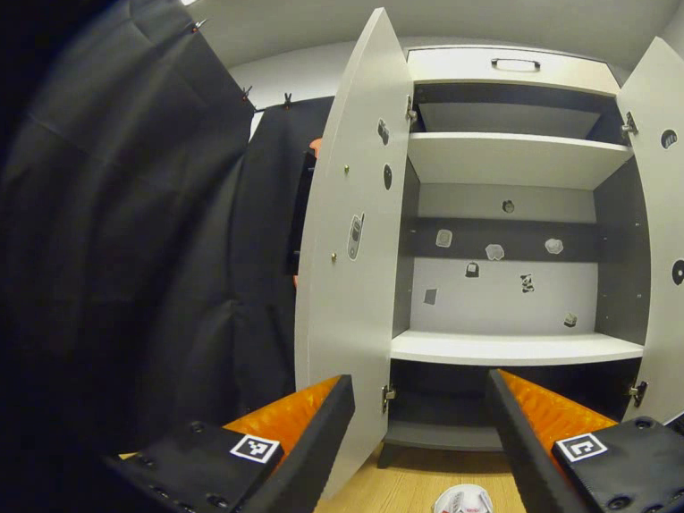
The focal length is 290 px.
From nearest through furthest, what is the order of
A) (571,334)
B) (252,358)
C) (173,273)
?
(571,334), (173,273), (252,358)

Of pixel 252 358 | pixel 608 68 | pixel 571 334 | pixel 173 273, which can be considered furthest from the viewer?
pixel 252 358

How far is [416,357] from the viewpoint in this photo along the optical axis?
0.429m

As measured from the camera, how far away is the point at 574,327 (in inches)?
20.05

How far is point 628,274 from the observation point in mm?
343

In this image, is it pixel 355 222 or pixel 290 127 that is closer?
pixel 355 222

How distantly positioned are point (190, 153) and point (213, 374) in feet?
2.721

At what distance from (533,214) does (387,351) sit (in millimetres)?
521

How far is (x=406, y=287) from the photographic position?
62.0 cm

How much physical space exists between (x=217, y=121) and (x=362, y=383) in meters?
1.076

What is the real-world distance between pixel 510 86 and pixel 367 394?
2.285 feet

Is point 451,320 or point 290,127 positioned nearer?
point 451,320

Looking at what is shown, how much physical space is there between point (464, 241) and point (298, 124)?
93.7 centimetres

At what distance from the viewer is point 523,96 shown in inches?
17.11

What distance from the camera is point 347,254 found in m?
0.287

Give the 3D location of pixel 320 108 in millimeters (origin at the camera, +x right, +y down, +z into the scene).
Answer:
(-138, -733, 1120)

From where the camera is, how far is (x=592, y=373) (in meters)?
0.432

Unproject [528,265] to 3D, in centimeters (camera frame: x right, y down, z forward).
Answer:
(44.4, 2.9, 58.1)

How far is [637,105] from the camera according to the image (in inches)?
8.58

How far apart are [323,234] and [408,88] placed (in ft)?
1.439

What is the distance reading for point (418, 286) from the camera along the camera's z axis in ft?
2.298

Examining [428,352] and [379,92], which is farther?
[428,352]

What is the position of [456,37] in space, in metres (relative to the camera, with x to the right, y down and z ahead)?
(0.624, -1.698, 1.271)
